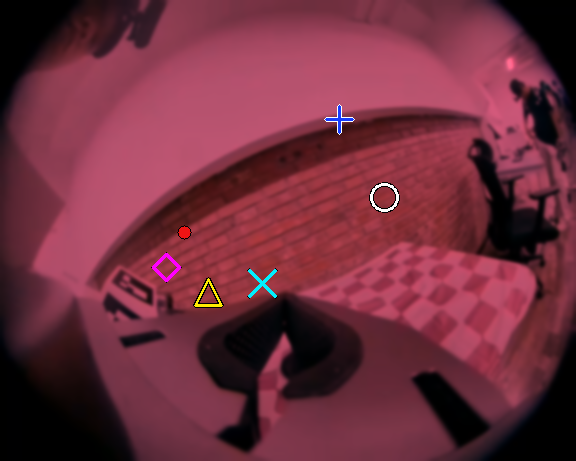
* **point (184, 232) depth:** 60.3 centimeters
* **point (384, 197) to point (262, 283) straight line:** 74.3 centimeters
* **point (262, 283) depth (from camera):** 61.4 centimeters
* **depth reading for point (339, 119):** 49.2 centimeters
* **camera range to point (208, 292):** 61.4 centimeters
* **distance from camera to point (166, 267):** 60.9 centimeters
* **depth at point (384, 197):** 60.6 centimeters
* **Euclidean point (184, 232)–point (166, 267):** 25.9 centimeters
